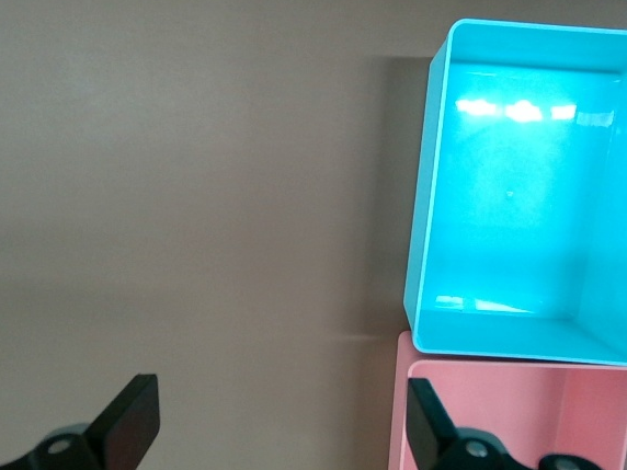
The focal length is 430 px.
Query: depth check: pixel [257, 240] vs pixel [538, 467], which is farther
Format: JSON
Result: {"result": "pixel [257, 240]"}
Query: When you look at this photo, can you tell me which of the two, pixel [525, 215] or pixel [415, 304], is positioned farther away from the camera that took it? Format: JSON
Result: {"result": "pixel [525, 215]"}
Query: Pixel [349, 101] is less than 0.2 metres from camera, true? Format: JSON
Result: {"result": false}
